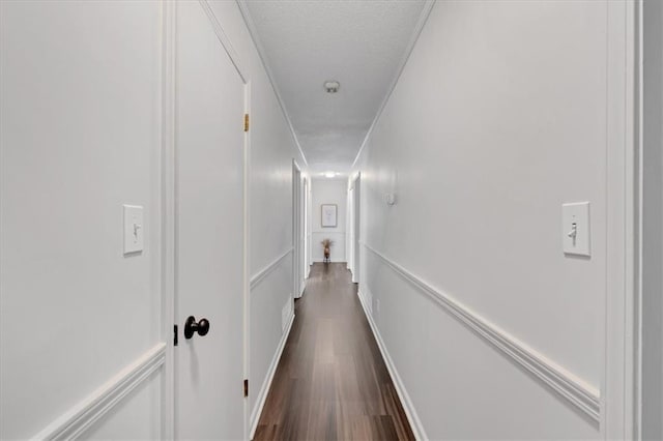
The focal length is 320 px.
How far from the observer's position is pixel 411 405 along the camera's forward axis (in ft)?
6.46

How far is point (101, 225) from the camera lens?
2.24ft

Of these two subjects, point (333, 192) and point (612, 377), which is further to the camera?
point (333, 192)

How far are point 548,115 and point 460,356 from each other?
96 cm

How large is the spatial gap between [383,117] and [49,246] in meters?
2.88

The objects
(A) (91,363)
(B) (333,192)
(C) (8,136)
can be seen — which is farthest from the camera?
(B) (333,192)

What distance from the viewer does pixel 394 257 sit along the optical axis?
8.46 feet

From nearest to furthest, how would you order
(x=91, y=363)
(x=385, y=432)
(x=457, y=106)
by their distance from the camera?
(x=91, y=363) < (x=457, y=106) < (x=385, y=432)

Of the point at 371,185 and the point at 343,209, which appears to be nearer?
the point at 371,185

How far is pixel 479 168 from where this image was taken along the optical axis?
1126 mm

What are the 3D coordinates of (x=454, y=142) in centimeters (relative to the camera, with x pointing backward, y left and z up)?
(-135, -52, 33)

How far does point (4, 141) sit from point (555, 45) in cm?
108

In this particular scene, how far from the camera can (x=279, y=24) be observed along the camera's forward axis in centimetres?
186

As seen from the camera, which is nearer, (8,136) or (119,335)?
(8,136)

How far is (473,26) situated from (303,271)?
4.81 meters

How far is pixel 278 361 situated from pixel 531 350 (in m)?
2.35

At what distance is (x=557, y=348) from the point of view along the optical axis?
0.74 metres

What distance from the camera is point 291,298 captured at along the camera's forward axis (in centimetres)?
390

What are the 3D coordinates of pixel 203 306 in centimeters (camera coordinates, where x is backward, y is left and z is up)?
(-118, 47, -32)

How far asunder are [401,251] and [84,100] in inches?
79.2

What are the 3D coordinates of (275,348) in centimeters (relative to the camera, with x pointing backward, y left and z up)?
(-269, 47, -107)

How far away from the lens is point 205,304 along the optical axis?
1.20 meters

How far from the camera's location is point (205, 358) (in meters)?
1.19
